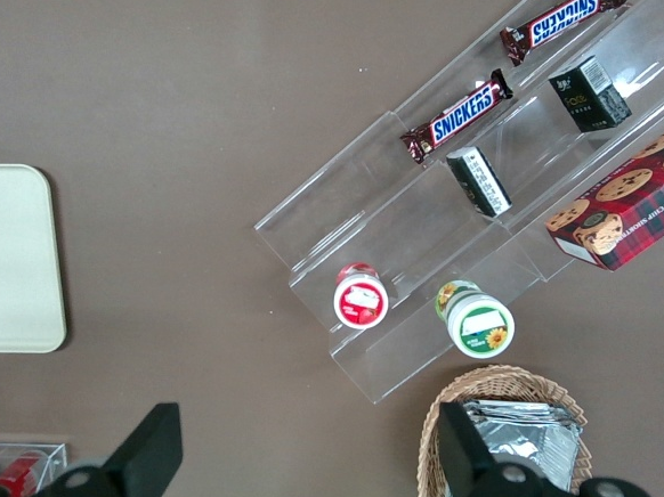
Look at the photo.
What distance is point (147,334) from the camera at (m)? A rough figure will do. Point (147,334) sits about 0.63 metres away.
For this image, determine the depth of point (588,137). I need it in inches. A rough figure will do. I'd say 22 inches.
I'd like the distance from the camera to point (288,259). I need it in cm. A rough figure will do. Close to 61 centimetres.
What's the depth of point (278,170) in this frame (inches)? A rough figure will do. Maybe 23 inches.
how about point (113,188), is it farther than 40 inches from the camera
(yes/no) No.
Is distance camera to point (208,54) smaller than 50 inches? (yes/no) Yes.
